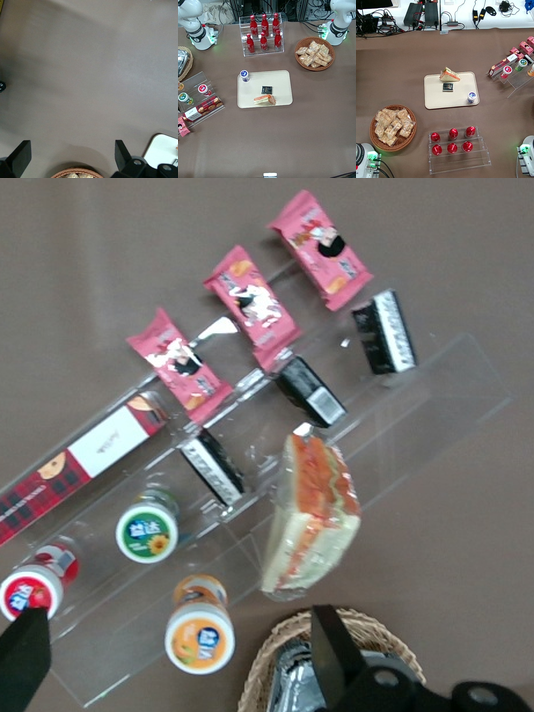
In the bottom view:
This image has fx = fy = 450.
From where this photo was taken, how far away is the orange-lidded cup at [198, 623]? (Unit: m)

0.352 m

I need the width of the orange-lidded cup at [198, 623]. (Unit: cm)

5.2 cm

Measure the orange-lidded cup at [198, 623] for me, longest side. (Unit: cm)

9.1 cm

